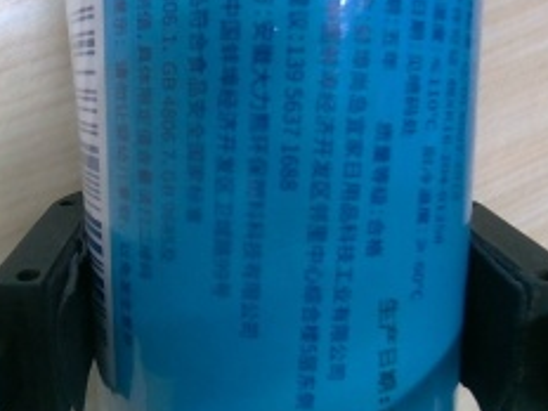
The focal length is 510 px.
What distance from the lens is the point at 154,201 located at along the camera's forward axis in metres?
0.062

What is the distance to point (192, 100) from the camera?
0.058m

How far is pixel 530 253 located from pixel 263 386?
4.5cm

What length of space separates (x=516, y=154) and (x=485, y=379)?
0.093m

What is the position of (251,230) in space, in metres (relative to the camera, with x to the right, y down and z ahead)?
(-0.003, 0.003, 0.060)

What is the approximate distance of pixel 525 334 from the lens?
0.074 meters

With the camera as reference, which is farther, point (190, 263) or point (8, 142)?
point (8, 142)

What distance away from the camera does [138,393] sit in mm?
70

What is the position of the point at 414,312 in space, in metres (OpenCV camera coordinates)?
(0.018, 0.014, 0.069)

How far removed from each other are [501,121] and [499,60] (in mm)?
17

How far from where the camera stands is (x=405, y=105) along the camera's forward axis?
6.2 centimetres

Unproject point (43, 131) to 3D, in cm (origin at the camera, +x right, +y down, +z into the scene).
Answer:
(-4.5, -1.4, 9.4)

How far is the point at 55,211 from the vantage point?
9.6cm

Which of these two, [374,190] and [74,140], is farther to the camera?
[74,140]

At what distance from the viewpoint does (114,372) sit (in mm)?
73

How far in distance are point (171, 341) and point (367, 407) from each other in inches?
1.04

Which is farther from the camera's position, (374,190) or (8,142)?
(8,142)

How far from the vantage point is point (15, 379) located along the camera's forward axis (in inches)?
2.60

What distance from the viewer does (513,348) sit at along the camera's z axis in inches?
2.96

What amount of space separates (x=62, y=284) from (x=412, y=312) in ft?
0.155

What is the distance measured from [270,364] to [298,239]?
0.016 m
